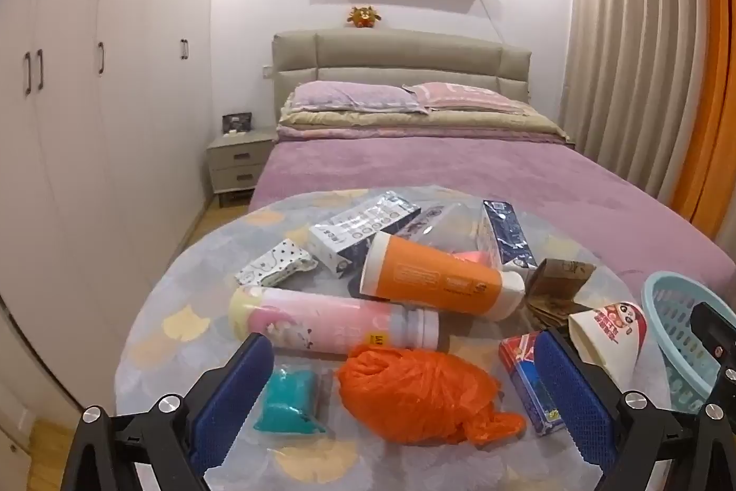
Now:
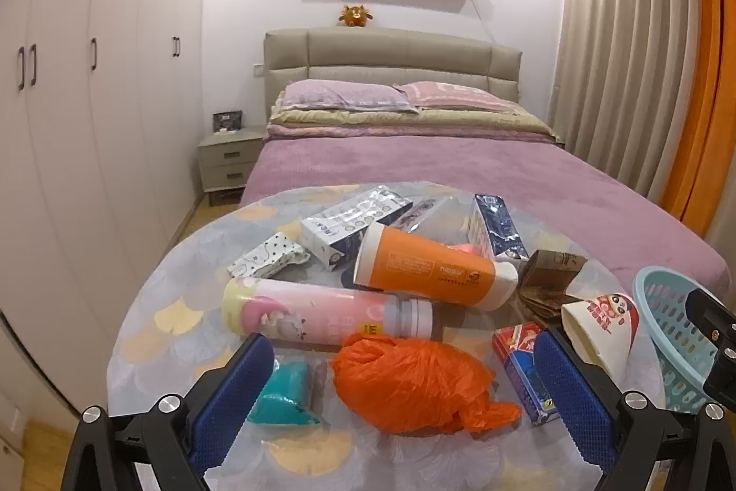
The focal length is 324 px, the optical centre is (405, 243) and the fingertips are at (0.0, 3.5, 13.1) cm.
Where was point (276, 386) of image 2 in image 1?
[283, 395]
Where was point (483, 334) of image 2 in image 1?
[490, 343]
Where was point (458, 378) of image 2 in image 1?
[463, 390]
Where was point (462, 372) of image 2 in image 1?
[467, 384]
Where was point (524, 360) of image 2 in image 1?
[530, 371]
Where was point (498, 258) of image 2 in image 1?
[506, 267]
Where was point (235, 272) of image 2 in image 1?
[243, 279]
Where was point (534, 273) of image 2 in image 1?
[541, 282]
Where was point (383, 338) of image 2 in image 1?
[388, 349]
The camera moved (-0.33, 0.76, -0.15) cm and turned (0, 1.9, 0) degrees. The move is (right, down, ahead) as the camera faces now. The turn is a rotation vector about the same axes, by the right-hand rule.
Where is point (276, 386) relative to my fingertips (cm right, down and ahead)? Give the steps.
In image 1: (283, 395)
Lens distortion: too large to triangulate
Depth by eye ≈ 19.0 cm
Right of the camera ≈ -8.6 cm
Down from the camera ≈ 9.6 cm
From the fingertips = (right, down, depth) - fingertips = (-8.6, 9.6, 19.0) - (0.0, 3.5, 13.1) = (-8.6, 6.1, 5.9) cm
Would the fingertips close on that exact spot? no
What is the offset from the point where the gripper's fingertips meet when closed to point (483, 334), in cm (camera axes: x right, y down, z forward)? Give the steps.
In image 1: (490, 343)
Lens distortion: small
Corrected for the turn = (490, 343) rotated by (0, -1.9, 0) degrees = (479, 342)
Parallax in y = 342 - 334 = 8 px, too small to triangulate
Depth by eye ≈ 27.8 cm
Right of the camera ≈ 7.1 cm
Down from the camera ≈ 8.2 cm
From the fingertips = (right, down, depth) - fingertips = (7.1, 8.2, 27.8) - (0.0, 3.5, 13.1) = (7.1, 4.7, 14.7) cm
Would the fingertips close on that exact spot? no
